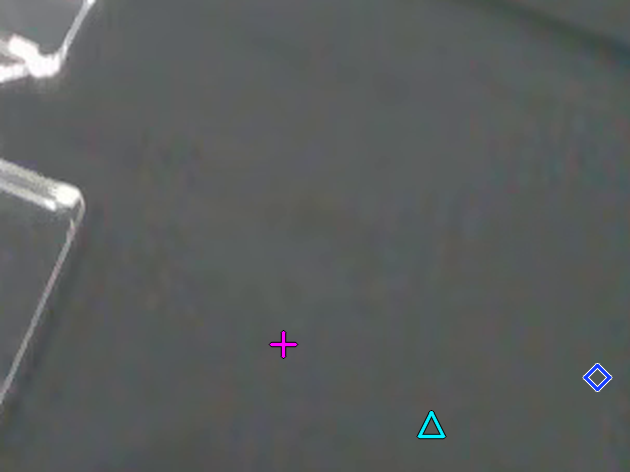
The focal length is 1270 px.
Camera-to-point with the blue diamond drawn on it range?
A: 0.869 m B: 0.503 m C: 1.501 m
B: 0.503 m
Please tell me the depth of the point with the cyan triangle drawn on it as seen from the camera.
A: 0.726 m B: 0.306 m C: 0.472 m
C: 0.472 m
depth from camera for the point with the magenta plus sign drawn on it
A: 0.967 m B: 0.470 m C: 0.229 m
B: 0.470 m
